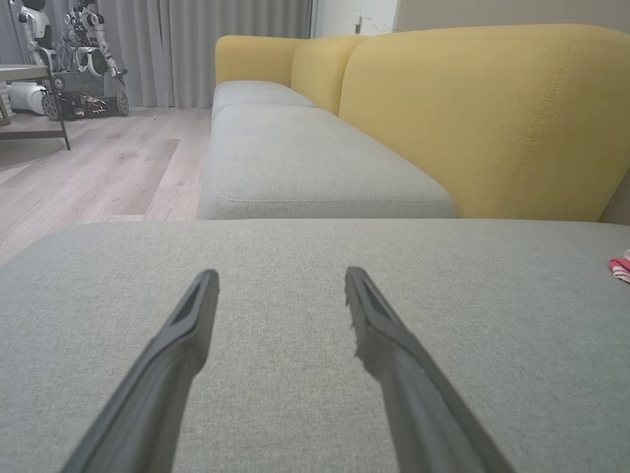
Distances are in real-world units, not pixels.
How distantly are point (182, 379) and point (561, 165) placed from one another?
804mm

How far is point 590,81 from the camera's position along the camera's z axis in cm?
60.0

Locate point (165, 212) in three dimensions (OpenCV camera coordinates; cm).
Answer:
(-59.6, -9.7, 122.5)

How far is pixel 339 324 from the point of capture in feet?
0.93

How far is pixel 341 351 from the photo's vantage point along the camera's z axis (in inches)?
10.16

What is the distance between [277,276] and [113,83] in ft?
10.80

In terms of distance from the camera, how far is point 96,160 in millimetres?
1680

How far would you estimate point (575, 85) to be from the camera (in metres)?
0.60

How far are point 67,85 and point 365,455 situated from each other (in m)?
3.41

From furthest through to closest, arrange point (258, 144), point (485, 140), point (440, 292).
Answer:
point (258, 144) > point (485, 140) > point (440, 292)

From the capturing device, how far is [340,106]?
159.3 centimetres

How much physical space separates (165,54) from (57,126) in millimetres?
1338

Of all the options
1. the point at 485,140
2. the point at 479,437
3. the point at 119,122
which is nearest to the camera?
the point at 479,437

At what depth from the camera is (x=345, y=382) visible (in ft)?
0.77

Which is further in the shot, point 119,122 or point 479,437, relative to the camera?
point 119,122

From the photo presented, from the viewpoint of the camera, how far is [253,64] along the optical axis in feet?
8.52

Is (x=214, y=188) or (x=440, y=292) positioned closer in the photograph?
(x=440, y=292)

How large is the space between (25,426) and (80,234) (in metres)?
0.28

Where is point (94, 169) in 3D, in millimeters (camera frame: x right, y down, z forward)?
(-1143, -351, 1555)

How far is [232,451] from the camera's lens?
0.19 metres

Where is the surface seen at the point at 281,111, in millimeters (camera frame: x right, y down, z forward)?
(-138, -502, 1301)

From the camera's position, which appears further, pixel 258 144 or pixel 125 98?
pixel 125 98

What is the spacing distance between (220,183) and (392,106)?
27.66 inches
